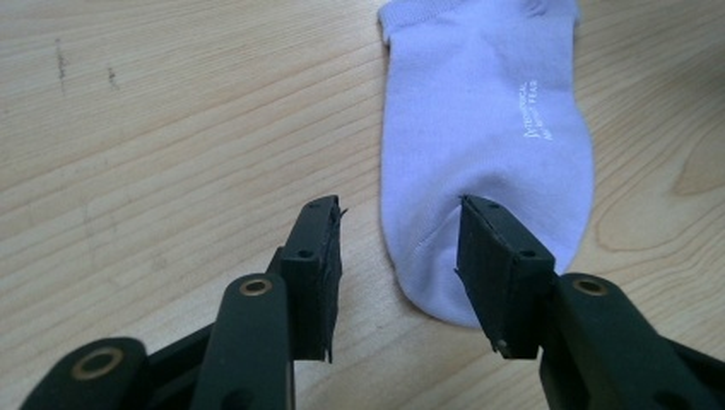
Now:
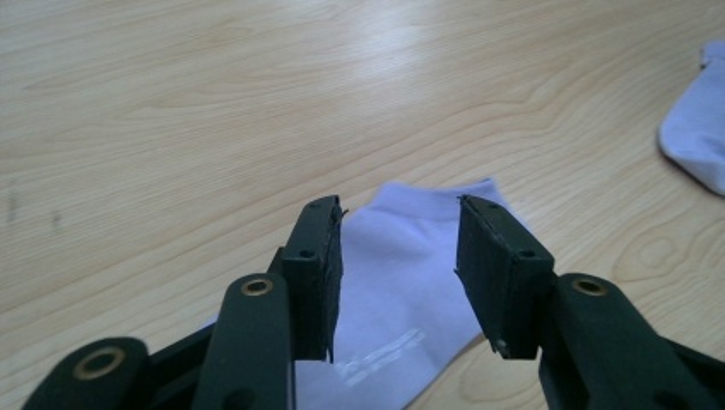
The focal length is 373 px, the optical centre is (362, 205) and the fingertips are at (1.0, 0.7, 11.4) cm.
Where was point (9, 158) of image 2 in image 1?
[49, 17]
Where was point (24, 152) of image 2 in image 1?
[66, 12]
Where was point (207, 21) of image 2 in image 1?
out of view
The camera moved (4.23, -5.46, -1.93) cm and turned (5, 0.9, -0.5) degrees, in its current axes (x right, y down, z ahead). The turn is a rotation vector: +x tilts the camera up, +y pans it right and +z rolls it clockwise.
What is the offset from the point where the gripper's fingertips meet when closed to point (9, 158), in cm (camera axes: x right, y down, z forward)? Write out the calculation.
Same point in image 1: (49, 17)
Lens distortion: small
With the camera's turn undone = (49, 17) rotated by (-5, -0.9, 0.5) degrees = (53, 51)
Disparity in y = 51 − 158 = -107 px
Pixels from centre = 51 − 205 = -154 px
Depth = (focal length × move down − pixels from centre × move ahead) / disparity = (373 × (-5.46) − (-154) × (-1.93)) / (-107) = (-2036.58 − 297.22) / (-107) = -2333.8 / (-107) = 21.8 cm
Right of the camera ≈ -20.9 cm
Down from the camera ≈ -2.8 cm
Offset = (right, down, depth) − fingertips = (-20.9, -2.8, 21.8) − (1.0, 0.7, 11.4) = (-21.9, -3.5, 10.4) cm
Would closing now pinch that exact spot? no
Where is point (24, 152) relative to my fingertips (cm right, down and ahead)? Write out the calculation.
Same point in image 1: (66, 12)
Lens distortion: small
With the camera's turn undone = (66, 12) rotated by (-5, -0.9, 0.5) degrees = (70, 47)
Disparity in y = 47 − 152 = -105 px
Pixels from centre = 47 − 205 = -158 px
Depth = (focal length × move down − pixels from centre × move ahead) / disparity = (373 × (-5.46) − (-158) × (-1.93)) / (-105) = (-2036.58 − 304.94) / (-105) = -2341.52 / (-105) = 22.3 cm
Right of the camera ≈ -20.5 cm
Down from the camera ≈ -3.2 cm
Offset = (right, down, depth) − fingertips = (-20.5, -3.2, 22.3) − (1.0, 0.7, 11.4) = (-21.5, -3.9, 10.9) cm
Would closing now pinch that exact spot? no
